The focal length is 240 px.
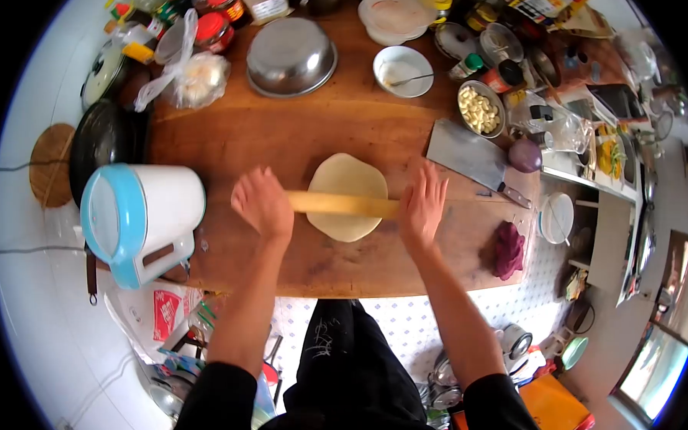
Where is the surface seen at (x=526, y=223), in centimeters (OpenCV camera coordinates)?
(51.6, 1.8, 52.2)

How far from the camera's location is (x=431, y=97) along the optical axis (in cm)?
46.8

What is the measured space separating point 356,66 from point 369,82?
0.165 ft

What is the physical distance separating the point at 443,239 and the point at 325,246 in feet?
0.906

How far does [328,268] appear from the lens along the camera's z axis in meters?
0.508

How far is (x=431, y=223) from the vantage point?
1.321 ft

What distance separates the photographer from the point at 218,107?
1.479 feet

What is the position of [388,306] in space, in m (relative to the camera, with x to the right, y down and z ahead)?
(0.256, 0.524, 1.269)

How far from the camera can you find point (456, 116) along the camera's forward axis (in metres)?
0.478

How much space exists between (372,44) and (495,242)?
58.3 centimetres

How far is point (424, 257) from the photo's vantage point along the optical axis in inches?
14.51

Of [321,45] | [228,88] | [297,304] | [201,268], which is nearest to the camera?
[321,45]

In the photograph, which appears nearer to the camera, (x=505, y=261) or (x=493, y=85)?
(x=493, y=85)

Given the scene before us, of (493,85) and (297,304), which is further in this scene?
(297,304)

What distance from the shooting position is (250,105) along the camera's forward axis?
0.454 meters

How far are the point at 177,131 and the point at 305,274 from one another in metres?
0.476

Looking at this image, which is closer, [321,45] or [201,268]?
[321,45]

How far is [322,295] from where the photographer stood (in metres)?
0.516

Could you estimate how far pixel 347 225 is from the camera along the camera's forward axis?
48.6 centimetres

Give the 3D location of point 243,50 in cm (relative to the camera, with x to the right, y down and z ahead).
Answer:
(-23.1, -37.6, 40.4)

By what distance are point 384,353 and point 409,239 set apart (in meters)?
0.392

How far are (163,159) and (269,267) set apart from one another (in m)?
0.431

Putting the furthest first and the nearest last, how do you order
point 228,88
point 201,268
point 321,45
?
point 201,268 > point 228,88 > point 321,45
